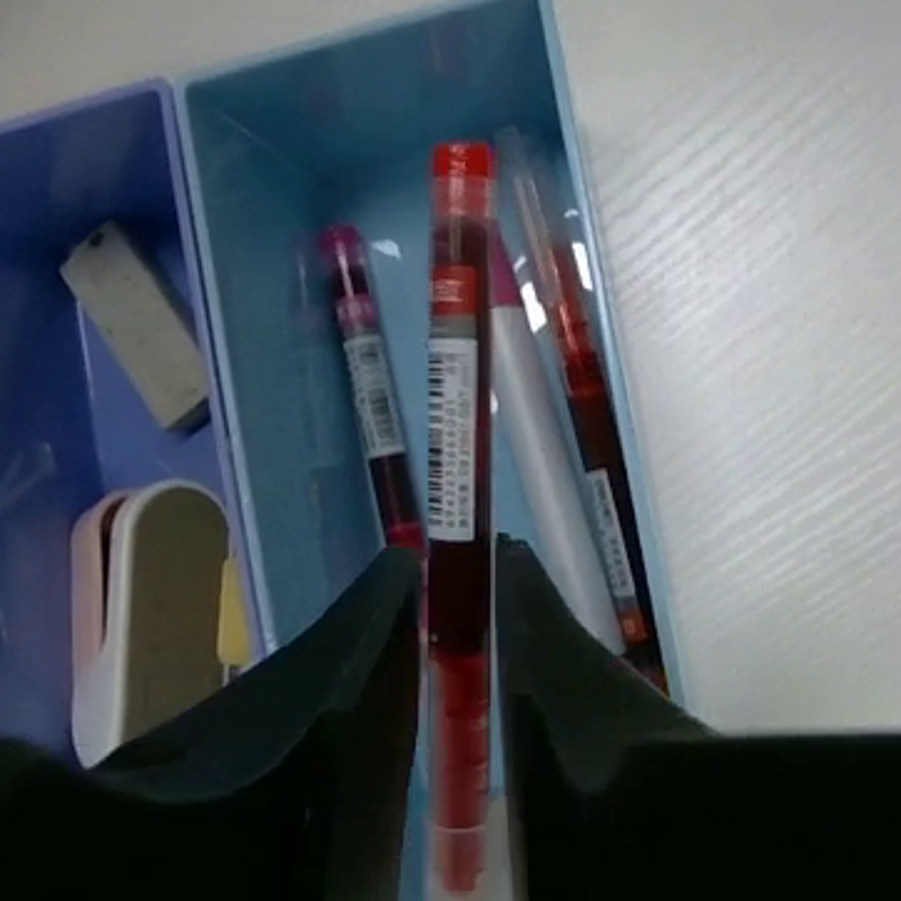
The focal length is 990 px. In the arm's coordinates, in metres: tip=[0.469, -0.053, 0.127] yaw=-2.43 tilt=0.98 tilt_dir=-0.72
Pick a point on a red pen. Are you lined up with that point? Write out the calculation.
Red pen: at (342, 242)
Where the gripper would land if lowered straight down: (458, 562)
Error right in the picture ≈ -0.050 m
Error up in the picture ≈ 0.076 m
Picture right, in the arm's axes = (cos(yaw), sin(yaw)) = (cos(-2.43), sin(-2.43)) = (-0.757, -0.653)
Picture up, in the arm's axes = (-sin(yaw), cos(yaw)) = (0.653, -0.757)
Move = error right × picture right + error up × picture up = -0.050 × (-0.757, -0.653) + 0.076 × (0.653, -0.757) = (0.087, -0.025) m
New position = tip + move = (0.469, -0.053) + (0.087, -0.025) = (0.556, -0.078) m
Length of the move = √(0.087² + (-0.025)²) = 0.091 m
Lined up (within 0.02 m)? 0.091 ≥ 0.02, so no
